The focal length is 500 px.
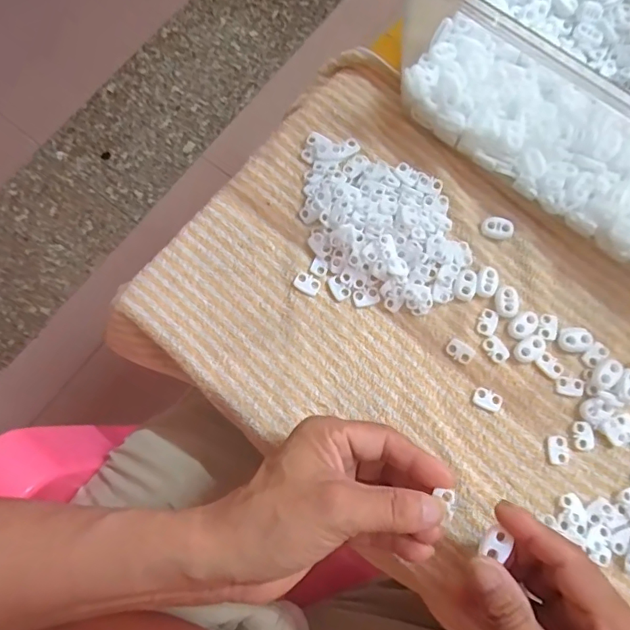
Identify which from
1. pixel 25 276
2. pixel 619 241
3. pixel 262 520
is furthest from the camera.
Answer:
pixel 25 276

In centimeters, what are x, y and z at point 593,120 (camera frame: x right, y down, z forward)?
(19.6, -13.7, 35.1)

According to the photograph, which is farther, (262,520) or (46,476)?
(46,476)

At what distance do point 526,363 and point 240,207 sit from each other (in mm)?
229

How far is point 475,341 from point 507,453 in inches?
2.99

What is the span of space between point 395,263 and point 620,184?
16.0 cm

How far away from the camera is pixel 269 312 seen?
34.8 centimetres

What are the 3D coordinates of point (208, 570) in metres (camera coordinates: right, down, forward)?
(-0.052, 0.125, 0.244)

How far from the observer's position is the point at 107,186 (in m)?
0.916

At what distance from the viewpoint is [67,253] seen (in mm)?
882

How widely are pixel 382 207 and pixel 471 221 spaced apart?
6.7cm

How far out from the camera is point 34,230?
2.931 ft

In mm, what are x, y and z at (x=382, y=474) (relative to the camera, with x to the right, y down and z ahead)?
(40, 96, 299)

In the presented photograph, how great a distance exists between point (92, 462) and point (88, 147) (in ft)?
2.453

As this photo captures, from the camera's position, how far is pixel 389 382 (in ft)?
1.109

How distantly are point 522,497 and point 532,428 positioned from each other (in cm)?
4.5

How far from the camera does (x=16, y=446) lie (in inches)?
13.41

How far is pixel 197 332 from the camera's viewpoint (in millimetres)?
346

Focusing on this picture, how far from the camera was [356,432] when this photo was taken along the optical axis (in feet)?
0.924

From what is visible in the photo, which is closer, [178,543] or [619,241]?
[178,543]

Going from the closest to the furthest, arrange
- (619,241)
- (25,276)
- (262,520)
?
(262,520) → (619,241) → (25,276)

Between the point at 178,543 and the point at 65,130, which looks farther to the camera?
the point at 65,130

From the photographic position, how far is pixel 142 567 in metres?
0.246
